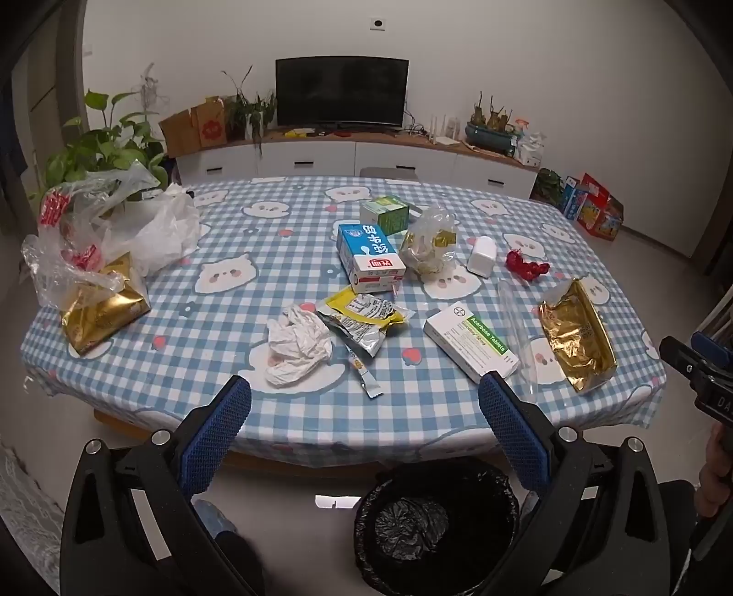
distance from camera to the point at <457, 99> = 1.31 m
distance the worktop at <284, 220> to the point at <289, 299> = 0.21 m
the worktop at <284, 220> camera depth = 0.50 m
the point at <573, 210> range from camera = 1.69 m
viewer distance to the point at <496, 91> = 1.23 m
